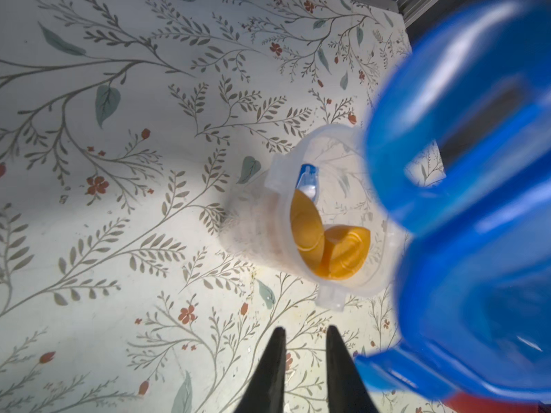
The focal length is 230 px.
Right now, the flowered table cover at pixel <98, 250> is 16 cm from the gripper tips.
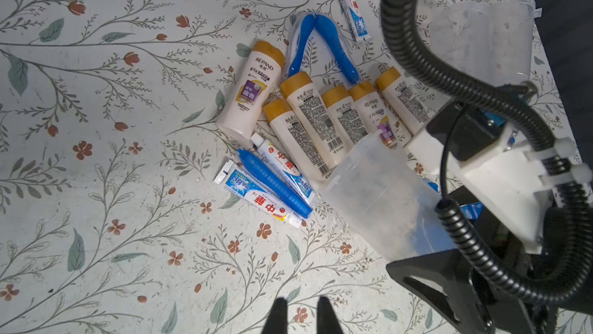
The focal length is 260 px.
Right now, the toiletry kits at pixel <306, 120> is 23 cm from the gripper tips.
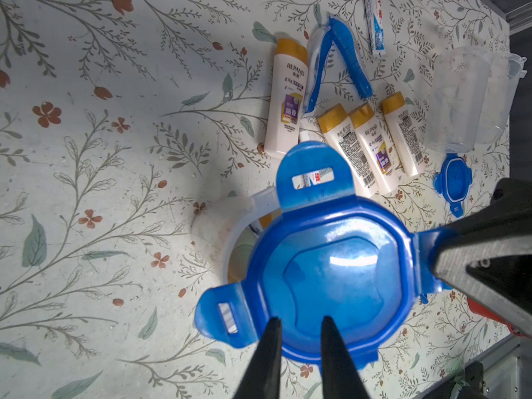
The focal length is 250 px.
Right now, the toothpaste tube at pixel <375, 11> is 39 cm from the gripper tips.
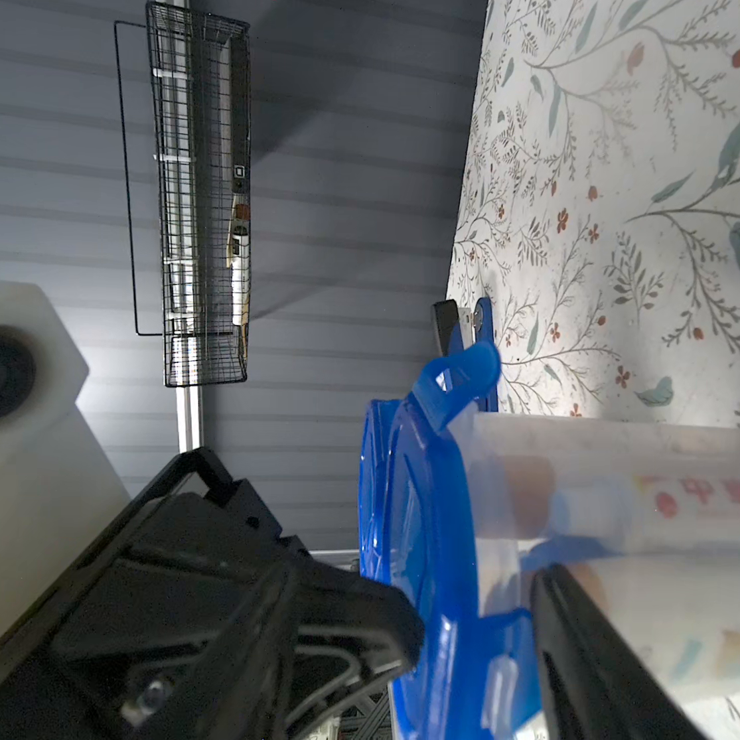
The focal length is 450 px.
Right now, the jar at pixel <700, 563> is 7 cm from the gripper tips.
